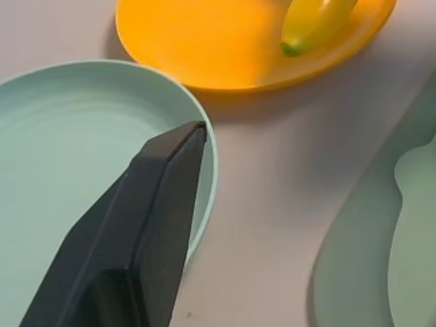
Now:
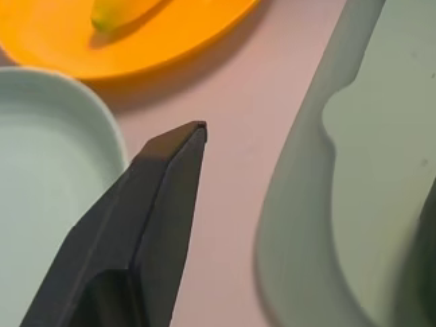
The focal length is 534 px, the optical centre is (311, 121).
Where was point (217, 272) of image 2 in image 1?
[275, 284]
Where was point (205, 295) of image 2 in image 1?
[260, 302]
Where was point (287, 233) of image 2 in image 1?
[345, 264]
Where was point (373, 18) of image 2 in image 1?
out of view
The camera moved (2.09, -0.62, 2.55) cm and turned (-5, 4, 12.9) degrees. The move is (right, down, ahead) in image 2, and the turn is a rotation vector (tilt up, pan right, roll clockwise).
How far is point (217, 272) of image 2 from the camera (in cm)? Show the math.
In image 1: (275, 284)
Lens distortion: small
Corrected for the turn = (275, 284) rotated by (5, -4, -12.9) degrees = (270, 243)
Parallax in x = 270 - 217 = 53 px
Pixels from centre = 270 - 311 = -41 px
Depth = (focal length × move right - pixels from centre × move ahead) / parallax = (534 × 2.09 - (-41) × 2.55) / 53 = (1116.06 - (-104.55)) / 53 = 1220.61 / 53 = 23.0 cm
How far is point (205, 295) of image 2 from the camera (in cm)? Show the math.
In image 1: (260, 302)
Lens distortion: small
Corrected for the turn = (260, 302) rotated by (5, -4, -12.9) degrees = (260, 263)
Parallax in x = 260 - 205 = 55 px
Pixels from centre = 260 - 311 = -51 px
Depth = (focal length × move right - pixels from centre × move ahead) / parallax = (534 × 2.09 - (-51) × 2.55) / 55 = (1116.06 - (-130.05)) / 55 = 1246.11 / 55 = 22.7 cm
